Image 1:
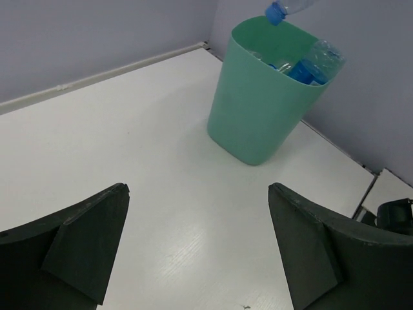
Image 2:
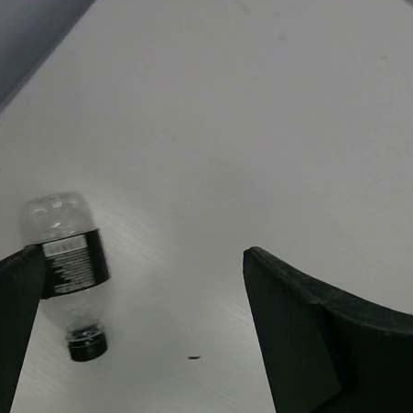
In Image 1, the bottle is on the right.
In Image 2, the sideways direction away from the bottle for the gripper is right.
